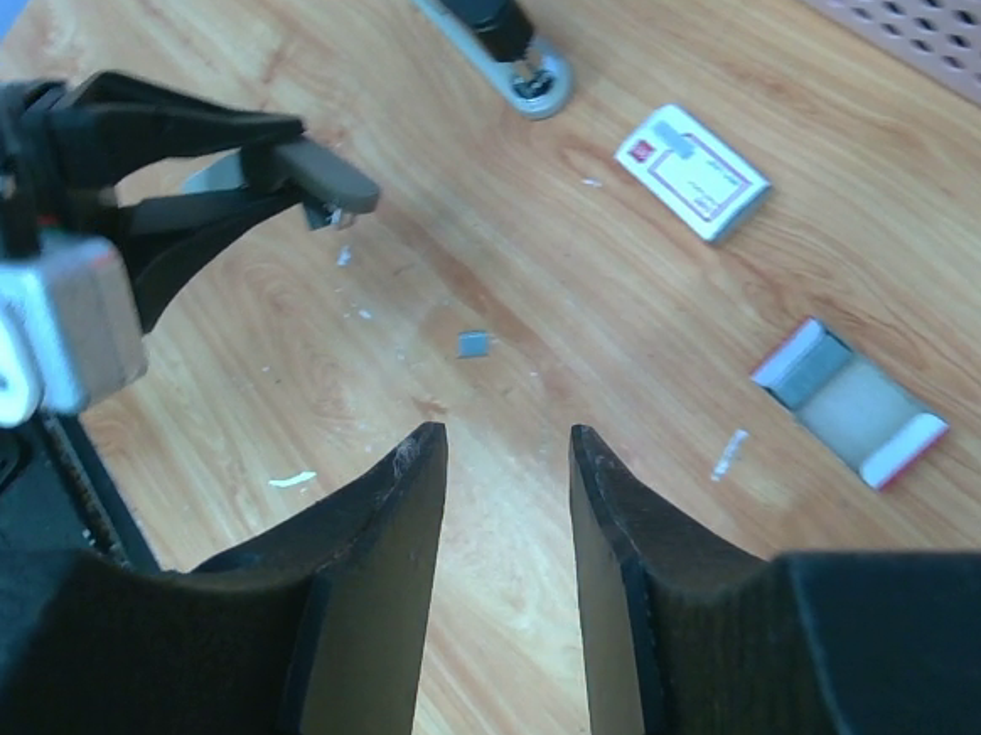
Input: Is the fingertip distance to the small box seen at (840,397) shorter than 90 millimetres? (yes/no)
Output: no
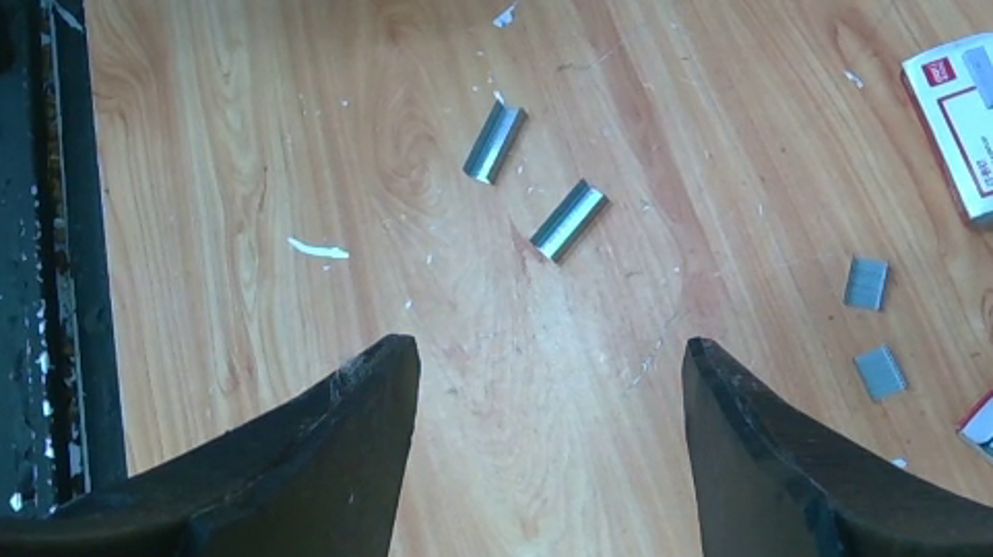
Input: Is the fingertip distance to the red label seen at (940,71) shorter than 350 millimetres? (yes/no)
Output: yes
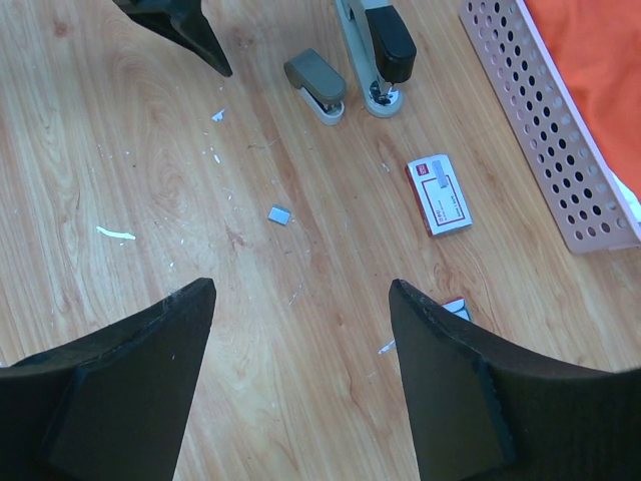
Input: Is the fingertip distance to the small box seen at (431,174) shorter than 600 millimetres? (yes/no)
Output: yes
